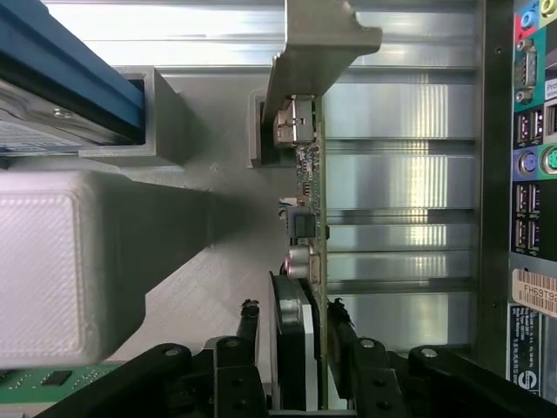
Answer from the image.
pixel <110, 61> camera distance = 18.7 cm
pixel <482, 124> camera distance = 17.7 cm
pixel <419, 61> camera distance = 19.0 cm
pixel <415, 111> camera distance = 19.2 cm
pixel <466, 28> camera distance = 18.9 cm
